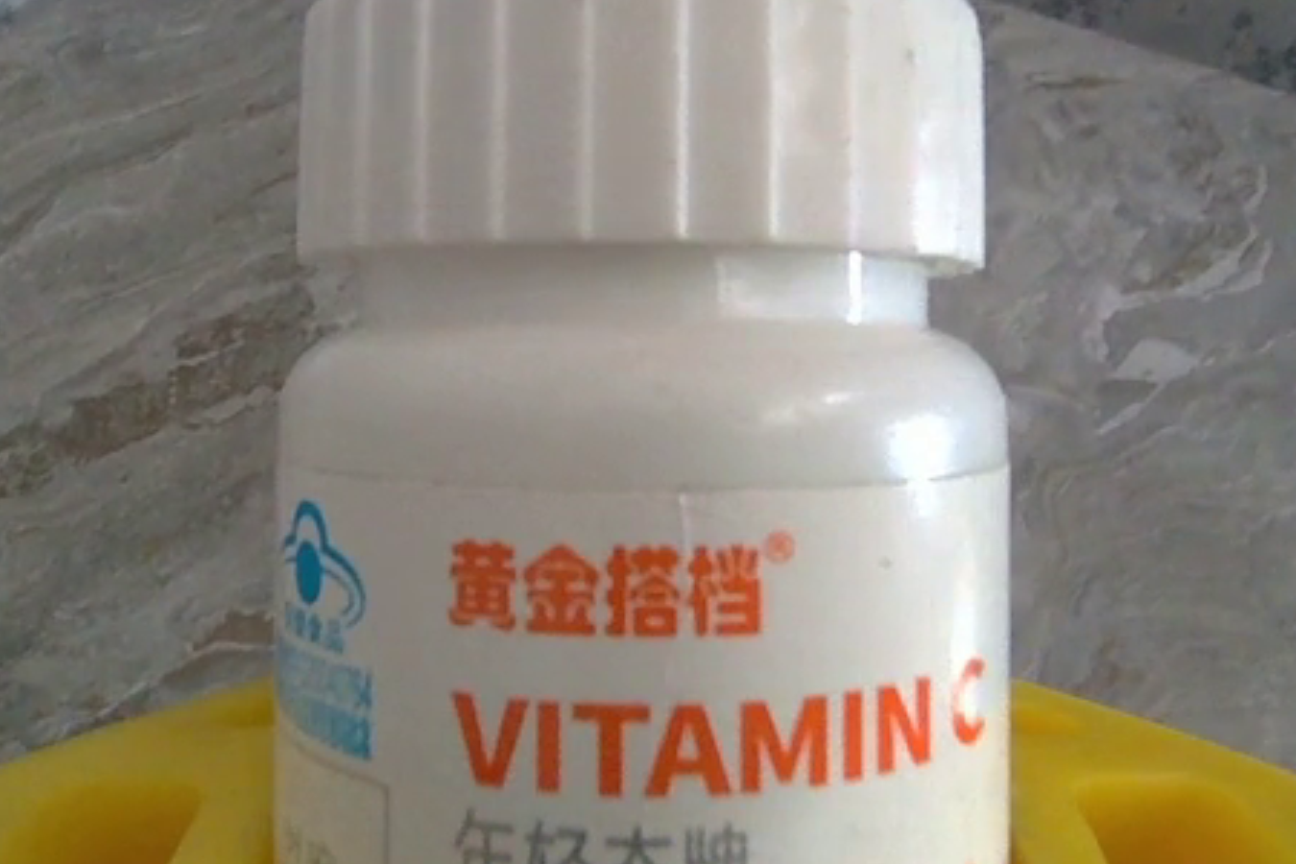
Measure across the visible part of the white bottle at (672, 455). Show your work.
True size ~ 3.8 cm
Edge pixels: (280, 455), (1006, 455)
Size in pixels = 1006 - 280 = 726 px
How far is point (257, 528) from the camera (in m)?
0.336
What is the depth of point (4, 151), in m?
0.454
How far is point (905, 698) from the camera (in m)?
0.052
